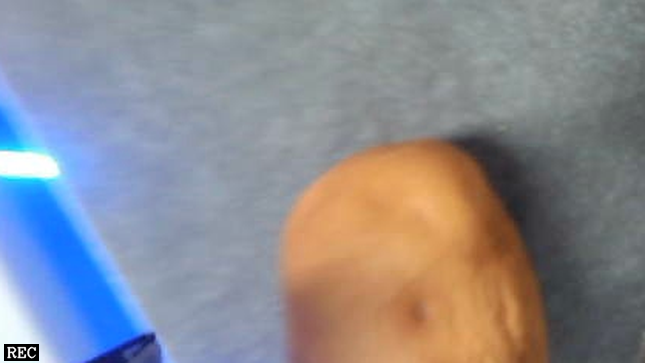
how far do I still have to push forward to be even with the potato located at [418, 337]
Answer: 0.6 centimeters
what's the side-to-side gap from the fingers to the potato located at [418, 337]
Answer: 0.1 centimeters right
